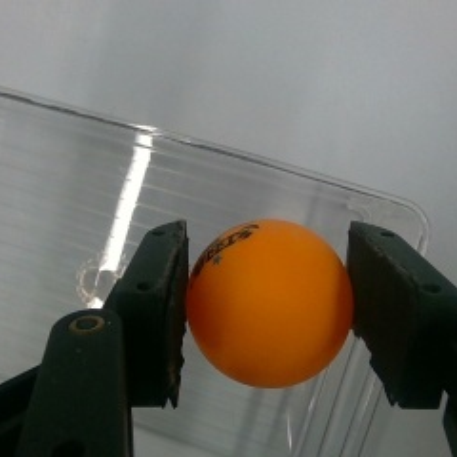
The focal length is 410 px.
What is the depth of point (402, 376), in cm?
7.1
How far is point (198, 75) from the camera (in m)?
0.210
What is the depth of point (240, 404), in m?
0.221
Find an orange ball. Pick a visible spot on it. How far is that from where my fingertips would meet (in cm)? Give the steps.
Where the fingertips would meet: at (267, 255), depth ~ 11.4 cm
Orange ball: at (267, 303), depth ~ 7.3 cm
Ahead = object depth - fingertip depth = 7.3 - 11.4 = -4.1 cm
Right of the fingertips ~ -0.3 cm
Down from the fingertips ~ 0.6 cm
Total distance = sqrt(ahead**2 + right**2 + down**2) = sqrt((-4.1)**2 + (-0.3)**2 + 0.6**2) = 4.2 cm
